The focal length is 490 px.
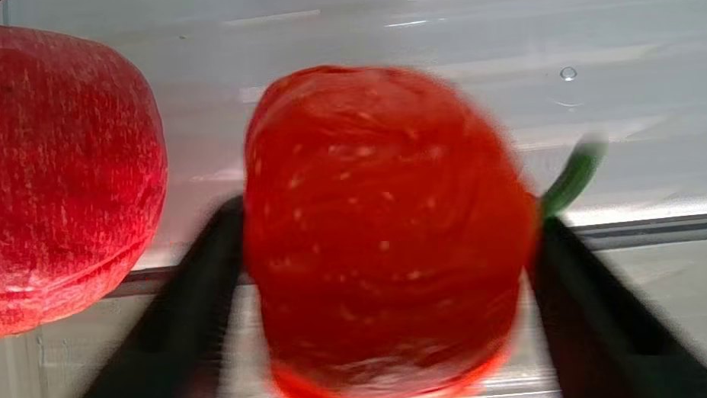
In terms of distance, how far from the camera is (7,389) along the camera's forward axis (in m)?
0.221

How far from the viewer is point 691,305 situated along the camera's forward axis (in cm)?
21.8

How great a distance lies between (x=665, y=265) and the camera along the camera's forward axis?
22.2 centimetres

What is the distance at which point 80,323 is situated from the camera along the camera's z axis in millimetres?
222

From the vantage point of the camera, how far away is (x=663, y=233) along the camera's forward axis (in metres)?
0.222

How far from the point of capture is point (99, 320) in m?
0.221

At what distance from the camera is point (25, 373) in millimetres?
221
